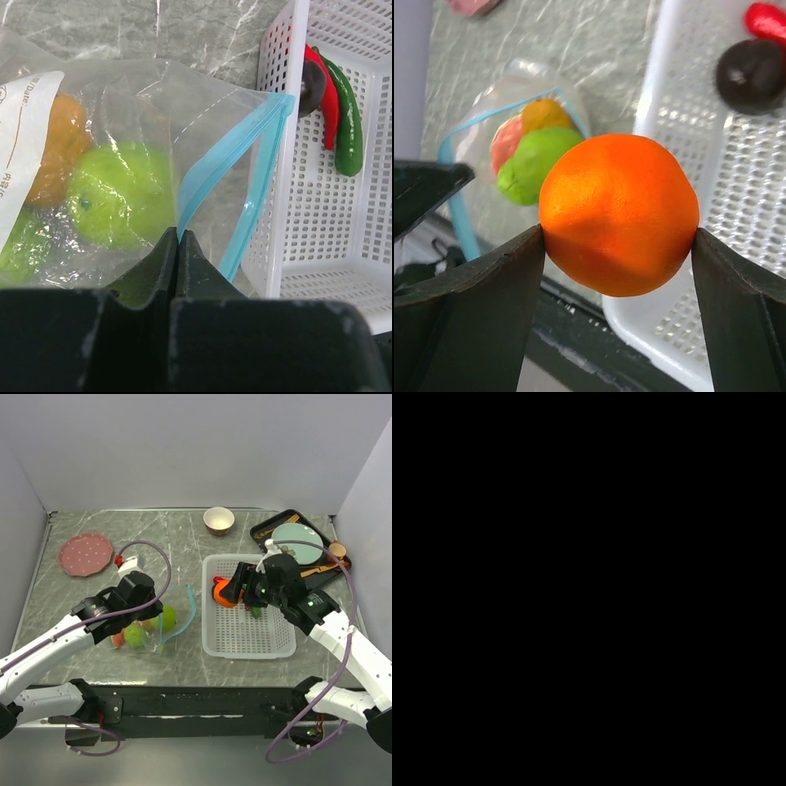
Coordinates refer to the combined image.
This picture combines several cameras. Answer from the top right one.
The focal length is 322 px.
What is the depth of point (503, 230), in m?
0.53
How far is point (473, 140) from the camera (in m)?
0.57
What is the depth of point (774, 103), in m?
0.27
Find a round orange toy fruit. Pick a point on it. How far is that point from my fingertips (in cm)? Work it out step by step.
Where the fingertips would meet: at (617, 234), depth ≈ 14.9 cm
Round orange toy fruit: at (619, 205), depth ≈ 12.6 cm
Ahead = object depth - fingertip depth = 12.6 - 14.9 = -2.3 cm
Right of the fingertips ≈ 0.1 cm
Down from the fingertips ≈ -1.4 cm
Distance = sqrt(ahead^2 + right^2 + down^2) = sqrt((-2.3)^2 + 0.1^2 + (-1.4)^2) = 2.7 cm
